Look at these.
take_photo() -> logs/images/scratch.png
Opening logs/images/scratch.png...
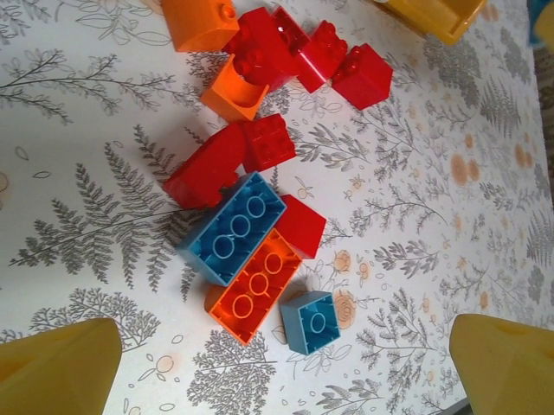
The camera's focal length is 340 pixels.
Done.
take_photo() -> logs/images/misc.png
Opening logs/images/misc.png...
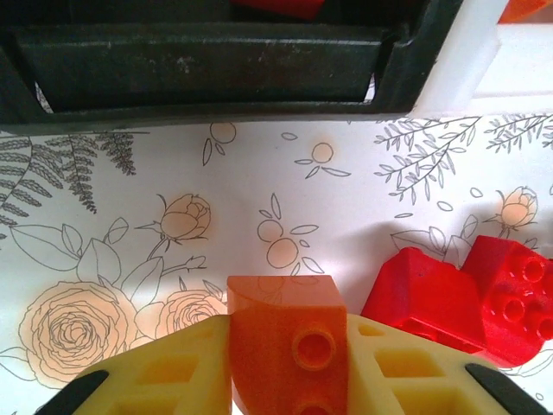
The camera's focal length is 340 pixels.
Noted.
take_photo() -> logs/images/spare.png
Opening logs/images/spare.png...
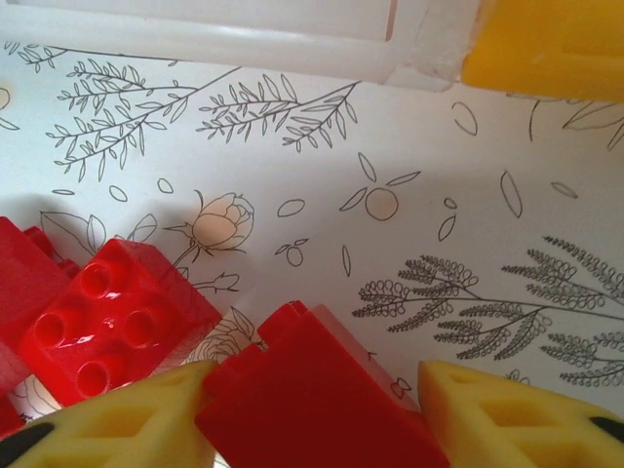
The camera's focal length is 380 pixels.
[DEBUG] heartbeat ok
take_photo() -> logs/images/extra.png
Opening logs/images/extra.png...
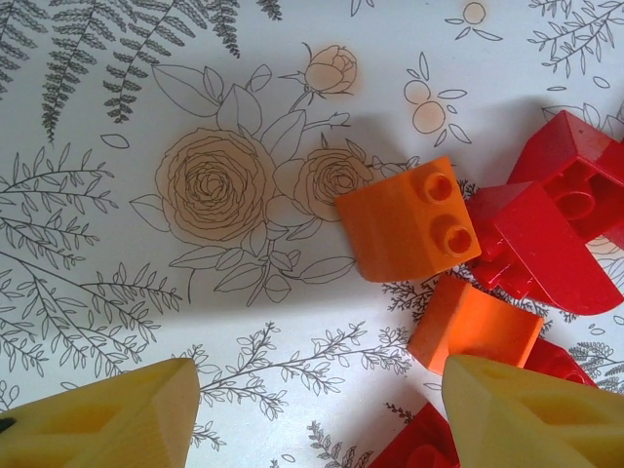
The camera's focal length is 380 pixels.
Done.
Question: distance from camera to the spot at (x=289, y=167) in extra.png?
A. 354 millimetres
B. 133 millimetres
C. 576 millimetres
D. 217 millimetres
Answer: B. 133 millimetres

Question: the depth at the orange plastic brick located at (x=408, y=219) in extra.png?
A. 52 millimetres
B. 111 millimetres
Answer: B. 111 millimetres

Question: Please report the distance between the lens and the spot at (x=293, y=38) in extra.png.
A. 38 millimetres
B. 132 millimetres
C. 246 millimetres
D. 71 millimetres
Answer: B. 132 millimetres

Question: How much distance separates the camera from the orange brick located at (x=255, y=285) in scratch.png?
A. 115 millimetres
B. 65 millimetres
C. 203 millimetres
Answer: C. 203 millimetres

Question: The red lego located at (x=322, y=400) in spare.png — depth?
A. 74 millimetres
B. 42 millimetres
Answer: A. 74 millimetres

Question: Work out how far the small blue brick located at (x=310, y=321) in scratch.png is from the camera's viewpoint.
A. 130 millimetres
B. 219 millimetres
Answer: B. 219 millimetres

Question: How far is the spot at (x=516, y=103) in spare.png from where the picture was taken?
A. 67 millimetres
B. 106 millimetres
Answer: B. 106 millimetres

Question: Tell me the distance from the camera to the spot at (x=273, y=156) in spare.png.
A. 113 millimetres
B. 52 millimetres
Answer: A. 113 millimetres

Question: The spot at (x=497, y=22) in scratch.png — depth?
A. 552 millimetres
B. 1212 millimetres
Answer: A. 552 millimetres

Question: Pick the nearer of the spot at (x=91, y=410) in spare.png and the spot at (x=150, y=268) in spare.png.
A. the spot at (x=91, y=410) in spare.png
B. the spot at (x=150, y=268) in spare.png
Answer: A. the spot at (x=91, y=410) in spare.png

